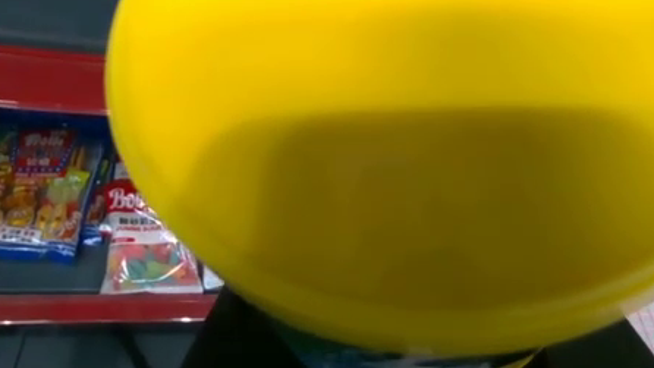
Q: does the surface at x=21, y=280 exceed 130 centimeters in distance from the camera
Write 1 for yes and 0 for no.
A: 0
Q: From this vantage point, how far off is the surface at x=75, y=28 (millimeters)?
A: About 329 millimeters from the camera.
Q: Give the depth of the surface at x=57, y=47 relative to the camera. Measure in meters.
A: Somewhere near 0.32 meters.
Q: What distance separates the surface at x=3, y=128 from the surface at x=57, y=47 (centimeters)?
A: That's roughly 50 centimeters.
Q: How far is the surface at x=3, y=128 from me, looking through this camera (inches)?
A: 28 inches from the camera.
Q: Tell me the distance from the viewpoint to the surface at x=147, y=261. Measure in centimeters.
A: It's about 67 centimeters away.
